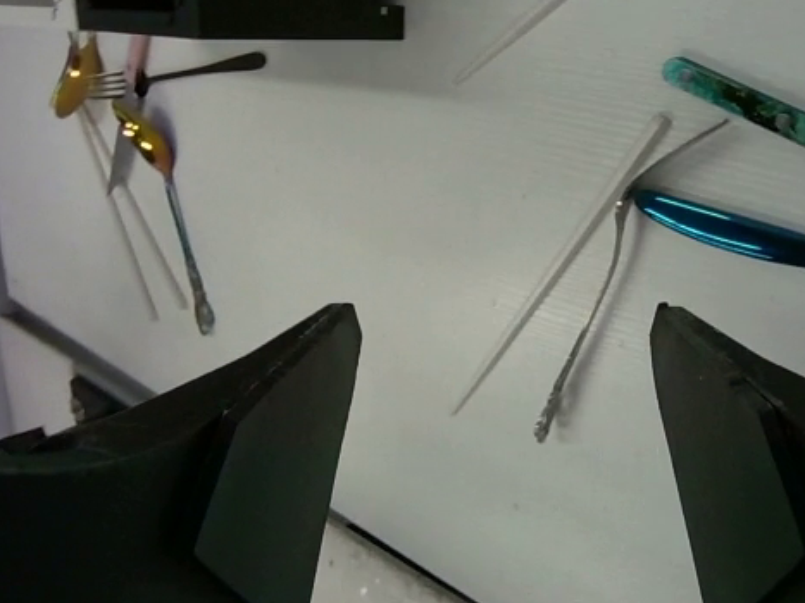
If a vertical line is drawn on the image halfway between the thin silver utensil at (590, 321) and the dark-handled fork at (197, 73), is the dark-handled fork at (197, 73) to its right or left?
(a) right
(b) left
b
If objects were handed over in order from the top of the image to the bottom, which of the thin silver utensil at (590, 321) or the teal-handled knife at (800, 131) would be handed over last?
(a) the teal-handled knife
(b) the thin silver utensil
b
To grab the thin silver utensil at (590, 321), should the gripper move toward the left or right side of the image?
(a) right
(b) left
a
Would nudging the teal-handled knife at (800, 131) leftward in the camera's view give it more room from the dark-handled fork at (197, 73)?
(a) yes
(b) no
b
